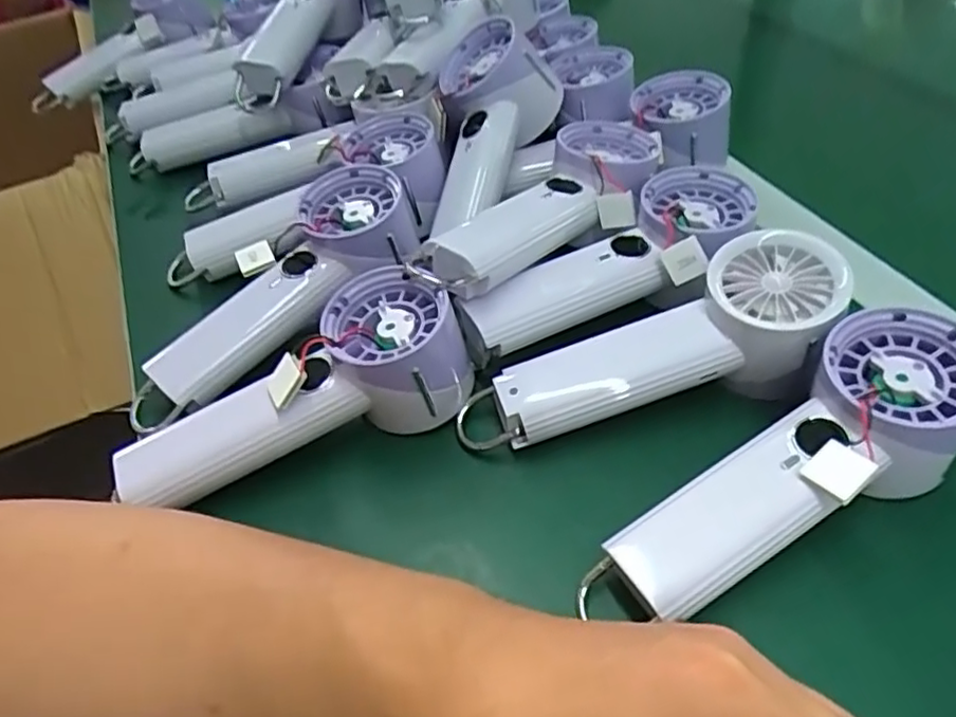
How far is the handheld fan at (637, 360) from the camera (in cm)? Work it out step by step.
Endpoints: (468, 449), (829, 245)
Real size ≈ 20.8 cm
Apparent size = sqrt((829 - 468)^2 + (449 - 245)^2) = 415 px
Focal length ≈ 680 px
Distance from the camera = focal length * real size / apparent size = 680 * 20.8 / 415 = 34.1 cm
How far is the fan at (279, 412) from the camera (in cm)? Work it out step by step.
Endpoints: (113, 456), (466, 347)
Real size ≈ 18.3 cm
Apparent size = sqrt((466 - 113)^2 + (456 - 347)^2) = 369 px
Distance from the camera = focal length * real size / apparent size = 680 * 18.3 / 369 = 33.7 cm
